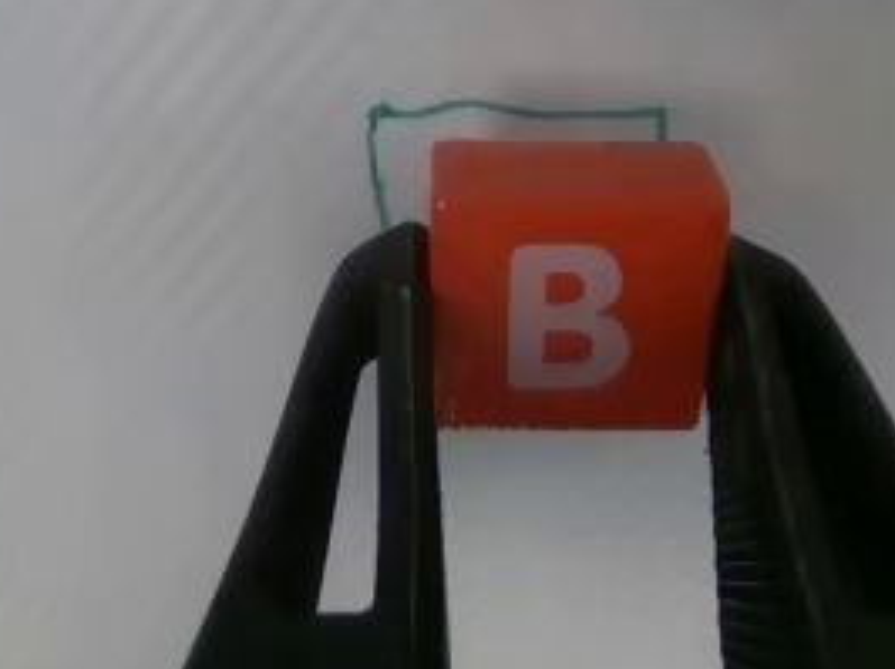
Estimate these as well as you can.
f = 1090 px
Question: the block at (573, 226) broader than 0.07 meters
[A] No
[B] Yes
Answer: A

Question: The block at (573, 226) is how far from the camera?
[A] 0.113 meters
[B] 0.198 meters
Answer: A

